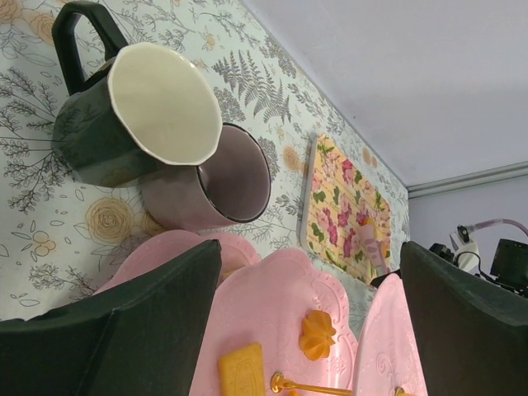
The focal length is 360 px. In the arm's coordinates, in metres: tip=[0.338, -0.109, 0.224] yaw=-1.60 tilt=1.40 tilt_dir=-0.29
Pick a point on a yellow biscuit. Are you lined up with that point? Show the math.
Yellow biscuit: pixel (240, 365)
Where the gripper would land if it went straight down: (73, 288)
Gap right in the picture ≈ 0.069 m
Gap up in the picture ≈ -0.051 m
Picture right, in the arm's axes = (cos(yaw), sin(yaw)) = (cos(-1.60), sin(-1.60)) = (-0.029, -1.000)
Picture up, in the arm's axes = (-sin(yaw), cos(yaw)) = (1.000, -0.029)
Move = gap right · picture right + gap up · picture up = 0.069 · (-0.029, -1.000) + (-0.051) · (1.000, -0.029) = (-0.053, -0.068) m
New position = tip + move = (0.338, -0.109) + (-0.053, -0.068) = (0.285, -0.177) m
Distance to move = √((-0.053)² + (-0.068)²) = 0.086 m
Lined up (within 0.02 m)? 0.086 ≥ 0.02, so no
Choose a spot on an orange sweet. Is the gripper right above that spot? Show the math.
Orange sweet: pixel (318, 329)
Where the gripper would land if it went straight down: (73, 288)
Gap right in the picture ≈ 0.151 m
Gap up in the picture ≈ -0.026 m
Picture right, in the arm's axes = (cos(yaw), sin(yaw)) = (cos(-1.60), sin(-1.60)) = (-0.029, -1.000)
Picture up, in the arm's axes = (-sin(yaw), cos(yaw)) = (1.000, -0.029)
Move = gap right · picture right + gap up · picture up = 0.151 · (-0.029, -1.000) + (-0.026) · (1.000, -0.029) = (-0.030, -0.150) m
New position = tip + move = (0.338, -0.109) + (-0.030, -0.150) = (0.308, -0.259) m
Distance to move = √((-0.030)² + (-0.150)²) = 0.153 m
Lined up (within 0.02 m)? 0.153 ≥ 0.02, so no
